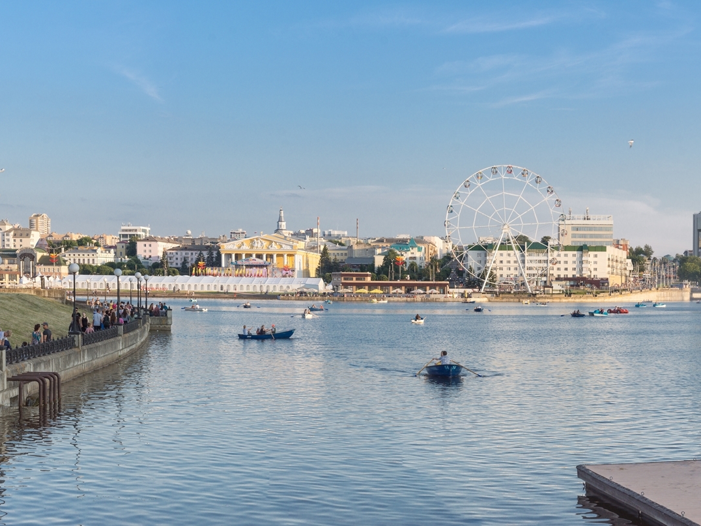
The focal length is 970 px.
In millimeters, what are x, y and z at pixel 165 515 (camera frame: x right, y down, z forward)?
(-3682, 5064, 19760)

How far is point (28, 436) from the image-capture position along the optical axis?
95.7 feet

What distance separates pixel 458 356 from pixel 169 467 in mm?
44160

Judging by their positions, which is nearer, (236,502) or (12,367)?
(236,502)

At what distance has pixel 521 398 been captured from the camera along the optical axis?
4075 centimetres

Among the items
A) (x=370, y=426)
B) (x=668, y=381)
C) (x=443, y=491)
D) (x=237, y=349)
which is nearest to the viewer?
(x=443, y=491)

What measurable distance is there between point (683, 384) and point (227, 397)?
2289 centimetres

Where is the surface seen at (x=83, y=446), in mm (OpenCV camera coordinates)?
(-7503, 5158, 27954)

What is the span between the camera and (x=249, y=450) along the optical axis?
88.9 ft

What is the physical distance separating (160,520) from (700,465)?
36.8ft

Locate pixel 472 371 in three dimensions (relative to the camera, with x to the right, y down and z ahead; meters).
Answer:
(6.56, 5.84, 51.76)

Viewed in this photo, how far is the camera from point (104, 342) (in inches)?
2047

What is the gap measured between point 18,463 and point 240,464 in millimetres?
5518

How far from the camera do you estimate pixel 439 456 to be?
26.3 metres

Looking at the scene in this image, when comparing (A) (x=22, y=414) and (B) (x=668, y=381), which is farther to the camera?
(B) (x=668, y=381)

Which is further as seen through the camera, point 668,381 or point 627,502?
point 668,381

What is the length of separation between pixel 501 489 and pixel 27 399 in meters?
21.4

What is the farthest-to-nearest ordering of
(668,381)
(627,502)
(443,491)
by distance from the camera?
(668,381), (443,491), (627,502)

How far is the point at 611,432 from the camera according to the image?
30615mm

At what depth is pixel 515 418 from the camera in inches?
1348

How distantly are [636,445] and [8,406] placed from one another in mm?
21165

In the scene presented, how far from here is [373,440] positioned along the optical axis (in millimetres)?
29116

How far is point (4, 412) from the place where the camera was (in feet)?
109
